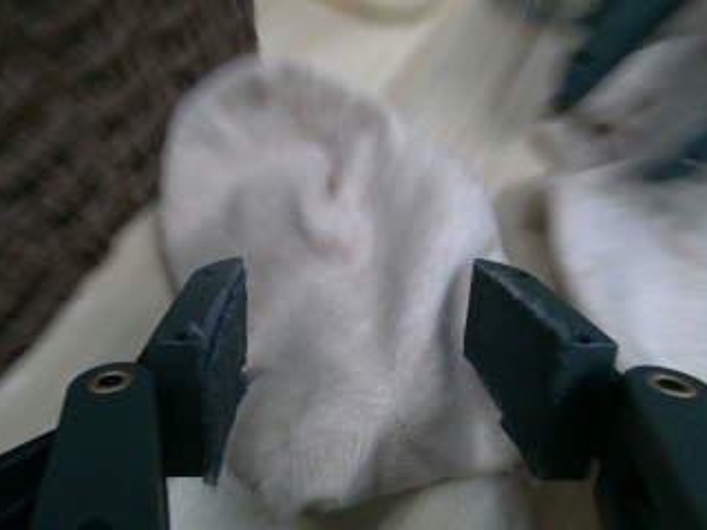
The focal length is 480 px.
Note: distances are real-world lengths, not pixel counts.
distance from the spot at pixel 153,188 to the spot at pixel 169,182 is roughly 0.2 inches
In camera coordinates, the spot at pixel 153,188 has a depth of 5.1 inches.
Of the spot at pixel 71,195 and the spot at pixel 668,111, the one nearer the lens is the spot at pixel 71,195.
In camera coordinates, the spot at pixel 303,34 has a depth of 6.7 inches.
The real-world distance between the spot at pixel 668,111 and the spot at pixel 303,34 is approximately 4.9 inches.
